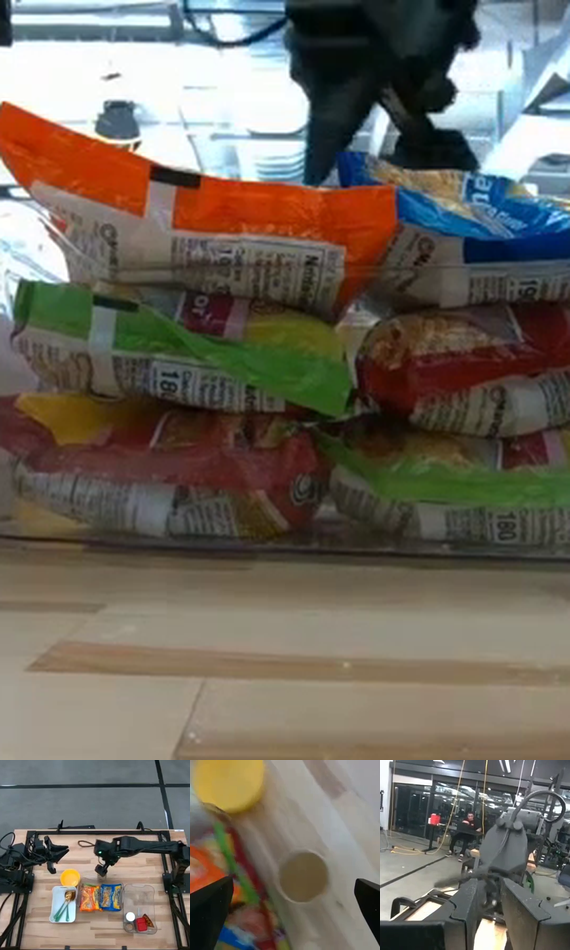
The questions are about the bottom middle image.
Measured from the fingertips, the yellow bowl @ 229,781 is 0.236 m away.
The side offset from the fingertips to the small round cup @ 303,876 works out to 0.015 m right.
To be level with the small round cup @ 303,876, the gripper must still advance 0.066 m.
